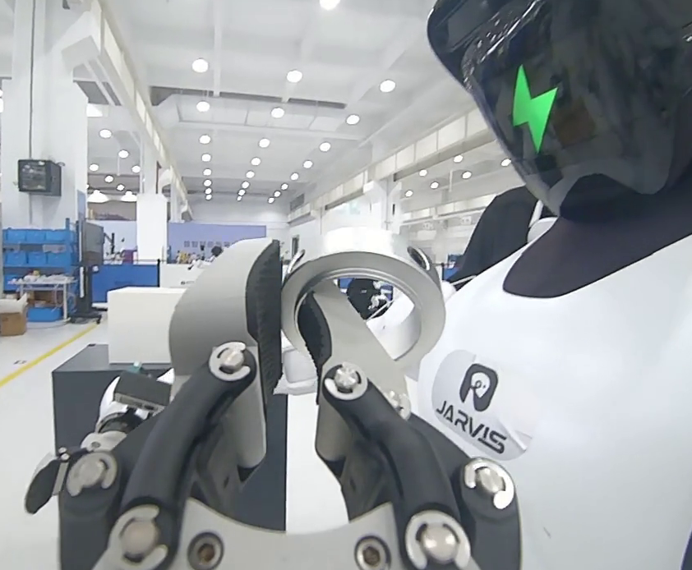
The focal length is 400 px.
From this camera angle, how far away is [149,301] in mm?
1223

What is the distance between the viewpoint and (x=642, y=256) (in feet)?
0.94

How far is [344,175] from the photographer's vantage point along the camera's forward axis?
812.2 centimetres

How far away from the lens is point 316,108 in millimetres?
7343

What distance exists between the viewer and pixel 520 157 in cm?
34.6

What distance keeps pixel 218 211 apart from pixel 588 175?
7.81m

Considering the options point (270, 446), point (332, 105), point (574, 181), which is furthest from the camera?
point (332, 105)

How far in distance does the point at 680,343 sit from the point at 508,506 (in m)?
0.22

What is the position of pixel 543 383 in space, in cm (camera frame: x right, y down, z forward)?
(12.4, 6.2, 26.4)

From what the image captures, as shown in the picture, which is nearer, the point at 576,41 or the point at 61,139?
the point at 576,41

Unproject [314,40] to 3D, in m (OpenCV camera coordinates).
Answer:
(-0.436, -3.502, 5.503)

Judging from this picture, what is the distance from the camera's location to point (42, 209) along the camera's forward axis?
4.99 meters

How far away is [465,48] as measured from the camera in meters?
0.32

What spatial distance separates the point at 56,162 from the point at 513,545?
6570 mm

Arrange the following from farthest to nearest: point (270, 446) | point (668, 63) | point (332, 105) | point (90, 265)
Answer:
point (332, 105) > point (90, 265) > point (270, 446) > point (668, 63)

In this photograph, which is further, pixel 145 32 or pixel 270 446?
pixel 145 32

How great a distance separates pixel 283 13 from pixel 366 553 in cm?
617.1

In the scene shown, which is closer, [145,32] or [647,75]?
[647,75]

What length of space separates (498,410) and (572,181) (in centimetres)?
18.8

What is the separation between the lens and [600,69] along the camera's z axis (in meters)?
0.27

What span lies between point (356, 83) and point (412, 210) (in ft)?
9.18

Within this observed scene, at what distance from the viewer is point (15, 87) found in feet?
13.86

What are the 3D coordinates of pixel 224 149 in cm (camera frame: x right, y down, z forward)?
(-237.9, -268.3, 748.9)
